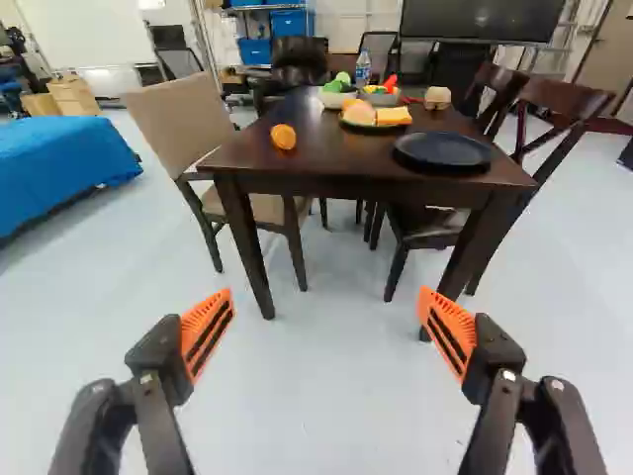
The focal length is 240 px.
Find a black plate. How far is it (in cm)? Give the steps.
Location: (447, 152)
Edges: (395, 149), (490, 154)
Apparent span = √((490 − 395)² + (154 − 149)²) = 95 px
Actual span ≈ 24.4 cm
Distance = focal length × actual span / apparent span = 240 × 24.4 / 95 = 61.6 cm
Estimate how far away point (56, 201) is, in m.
1.61
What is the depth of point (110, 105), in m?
4.34
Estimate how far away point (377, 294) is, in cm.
113.5
